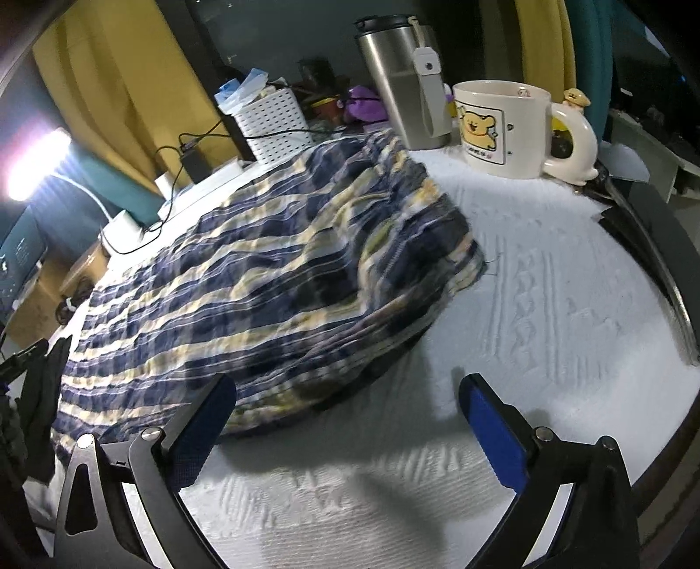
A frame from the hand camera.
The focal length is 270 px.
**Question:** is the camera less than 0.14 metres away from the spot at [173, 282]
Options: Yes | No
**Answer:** No

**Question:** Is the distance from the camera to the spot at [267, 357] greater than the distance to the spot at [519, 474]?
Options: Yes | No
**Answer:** Yes

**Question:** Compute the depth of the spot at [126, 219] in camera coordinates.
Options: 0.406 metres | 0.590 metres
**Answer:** 0.406 metres

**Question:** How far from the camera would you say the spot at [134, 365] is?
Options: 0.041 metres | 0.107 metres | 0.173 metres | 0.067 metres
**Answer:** 0.173 metres

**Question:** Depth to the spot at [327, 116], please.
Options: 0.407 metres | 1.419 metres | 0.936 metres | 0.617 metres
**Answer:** 0.407 metres

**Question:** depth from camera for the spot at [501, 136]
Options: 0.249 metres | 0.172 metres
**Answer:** 0.172 metres

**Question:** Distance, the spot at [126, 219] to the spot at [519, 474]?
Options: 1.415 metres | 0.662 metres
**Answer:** 0.662 metres

